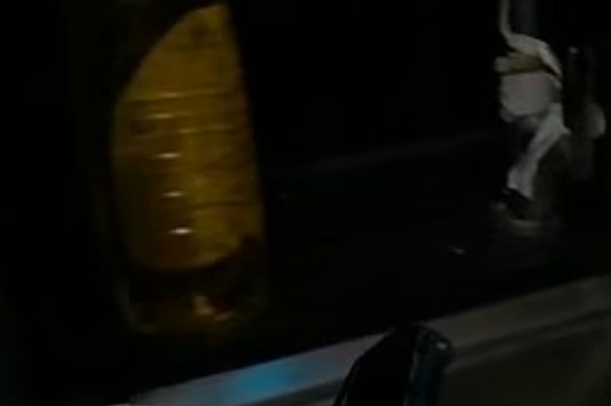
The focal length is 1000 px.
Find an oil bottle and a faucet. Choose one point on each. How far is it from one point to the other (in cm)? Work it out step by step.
Oil bottle: at (157, 64), depth ≈ 48.0 cm
Faucet: at (565, 130), depth ≈ 52.6 cm
Difference in the image plane ≈ 20.5 cm
Depth difference = 52.6 − 48.0 = 4.6 cm
Distance = √(difference in the image plane² + depth difference²) = √(20.5² + 4.6²) = 21.0 cm
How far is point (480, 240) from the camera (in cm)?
58.6
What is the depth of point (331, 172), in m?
0.585
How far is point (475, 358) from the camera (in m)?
0.525
